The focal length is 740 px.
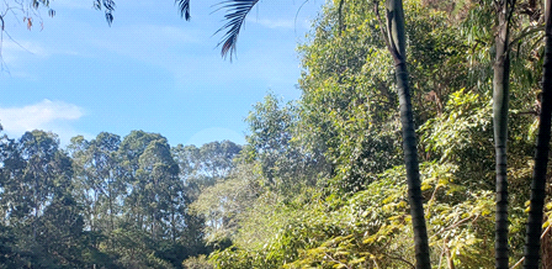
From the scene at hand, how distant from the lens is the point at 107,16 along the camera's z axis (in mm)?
10929

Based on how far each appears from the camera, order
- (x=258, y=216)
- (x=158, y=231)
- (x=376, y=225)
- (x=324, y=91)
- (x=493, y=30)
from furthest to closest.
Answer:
(x=158, y=231) > (x=258, y=216) > (x=324, y=91) > (x=376, y=225) > (x=493, y=30)

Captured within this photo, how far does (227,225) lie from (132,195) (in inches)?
514

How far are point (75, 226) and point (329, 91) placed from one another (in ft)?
82.0

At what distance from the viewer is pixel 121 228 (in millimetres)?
40496

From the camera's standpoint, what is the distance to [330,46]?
1837 centimetres

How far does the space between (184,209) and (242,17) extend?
140 ft

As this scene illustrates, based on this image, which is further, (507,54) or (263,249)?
(263,249)

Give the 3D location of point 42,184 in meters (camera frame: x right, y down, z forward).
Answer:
(-12.97, 2.79, 40.83)

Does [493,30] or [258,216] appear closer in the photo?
[493,30]

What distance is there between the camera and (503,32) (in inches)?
199

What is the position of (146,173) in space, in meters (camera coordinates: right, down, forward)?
(-8.38, 2.52, 47.57)

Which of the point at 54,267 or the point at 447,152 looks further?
the point at 54,267

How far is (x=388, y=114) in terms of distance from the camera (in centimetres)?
1656

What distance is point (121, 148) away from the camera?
49.9 m

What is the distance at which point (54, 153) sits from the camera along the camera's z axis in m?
42.3

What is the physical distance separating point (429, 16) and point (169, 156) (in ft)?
120

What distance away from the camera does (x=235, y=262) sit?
13927 millimetres

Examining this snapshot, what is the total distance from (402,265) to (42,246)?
28.8 metres

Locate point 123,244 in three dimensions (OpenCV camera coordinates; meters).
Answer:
(-8.20, 5.95, 39.48)

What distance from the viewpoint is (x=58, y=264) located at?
36414 mm

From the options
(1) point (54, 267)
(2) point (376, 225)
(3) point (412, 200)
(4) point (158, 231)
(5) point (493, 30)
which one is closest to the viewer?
(3) point (412, 200)

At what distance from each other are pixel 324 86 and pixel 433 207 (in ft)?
23.3
